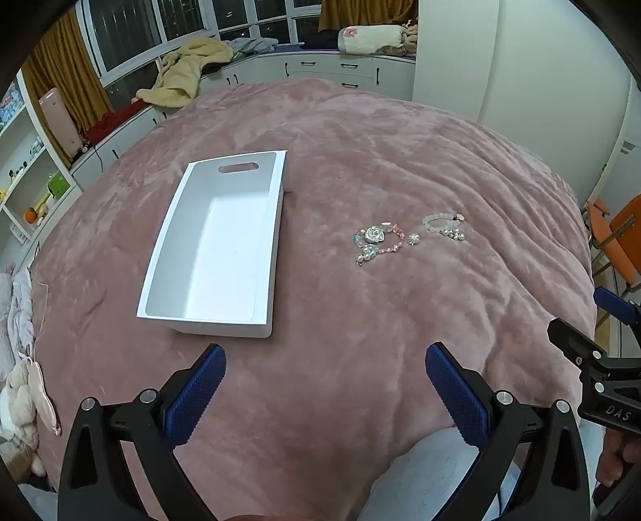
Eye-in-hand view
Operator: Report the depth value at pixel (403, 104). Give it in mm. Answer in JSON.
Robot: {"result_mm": 655}
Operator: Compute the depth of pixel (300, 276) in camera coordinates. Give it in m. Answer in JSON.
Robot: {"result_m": 0.371}
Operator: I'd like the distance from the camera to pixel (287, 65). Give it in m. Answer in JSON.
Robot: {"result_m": 1.437}
